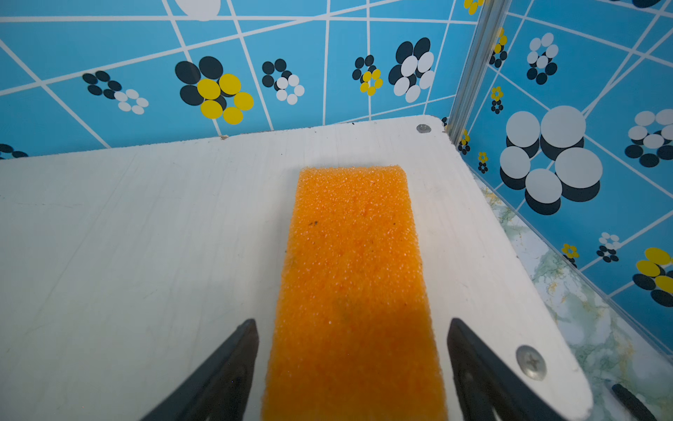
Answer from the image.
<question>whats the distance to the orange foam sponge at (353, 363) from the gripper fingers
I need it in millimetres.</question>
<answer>Roughly 11 millimetres.</answer>
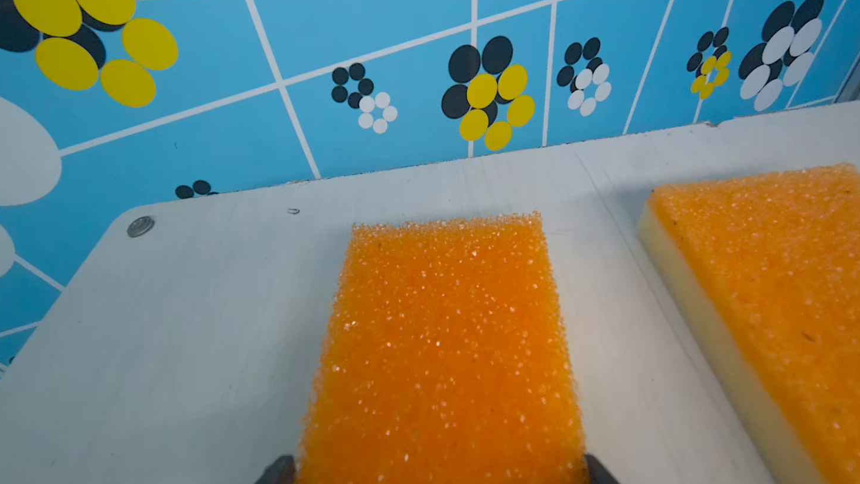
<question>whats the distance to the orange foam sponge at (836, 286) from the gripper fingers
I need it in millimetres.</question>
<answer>Roughly 119 millimetres.</answer>
